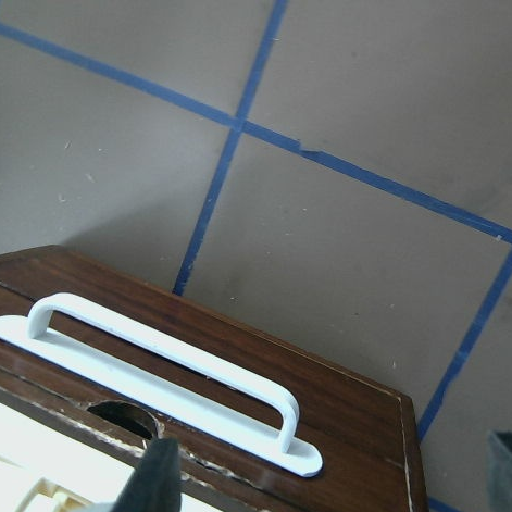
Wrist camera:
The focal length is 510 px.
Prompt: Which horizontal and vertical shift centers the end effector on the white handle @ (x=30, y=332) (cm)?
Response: Left by 16 centimeters, then up by 0 centimeters.

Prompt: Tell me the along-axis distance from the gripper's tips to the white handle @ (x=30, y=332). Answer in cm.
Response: 13 centimeters.

